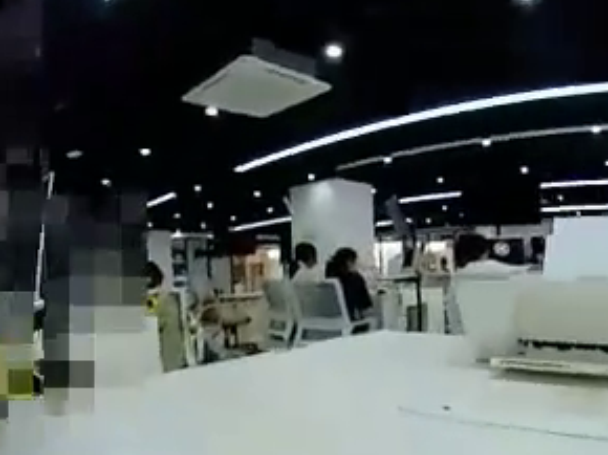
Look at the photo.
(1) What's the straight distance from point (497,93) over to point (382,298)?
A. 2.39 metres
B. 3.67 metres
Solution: A.
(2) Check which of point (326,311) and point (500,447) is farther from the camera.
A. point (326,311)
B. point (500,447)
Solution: A.
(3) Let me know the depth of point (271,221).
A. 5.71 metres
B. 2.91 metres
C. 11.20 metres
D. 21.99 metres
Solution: A.
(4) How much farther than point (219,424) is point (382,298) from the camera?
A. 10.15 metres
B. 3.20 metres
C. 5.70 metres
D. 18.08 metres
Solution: B.
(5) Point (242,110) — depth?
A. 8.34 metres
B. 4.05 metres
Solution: B.
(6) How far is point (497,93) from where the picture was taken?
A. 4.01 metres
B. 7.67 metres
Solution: A.
